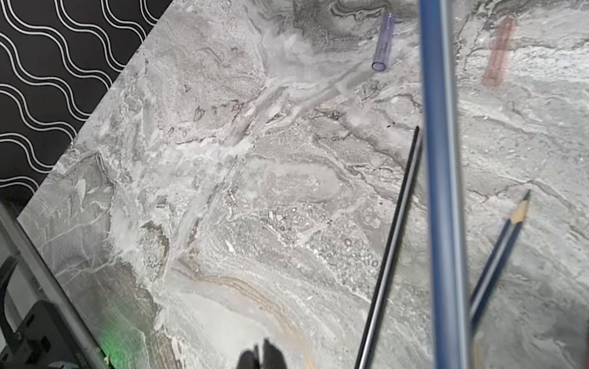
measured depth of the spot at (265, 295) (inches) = 10.1
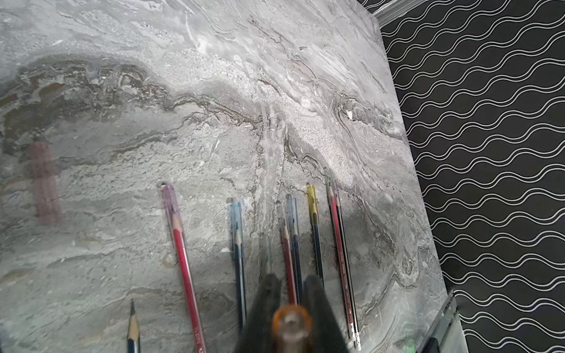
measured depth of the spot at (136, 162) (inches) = 8.1
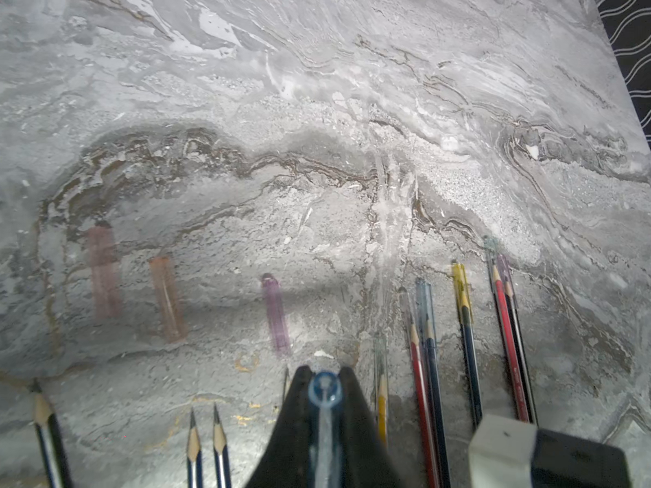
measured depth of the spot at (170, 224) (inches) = 6.7
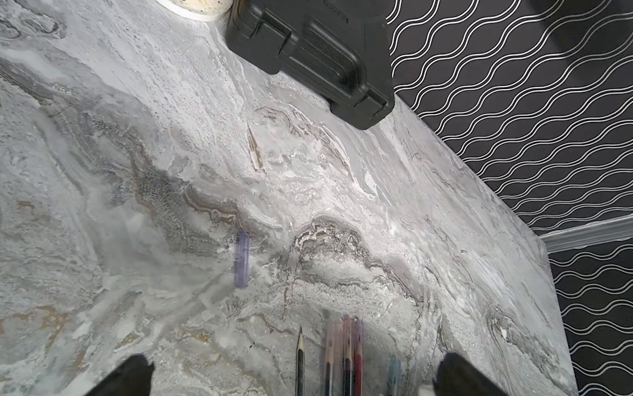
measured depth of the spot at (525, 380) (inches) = 20.6
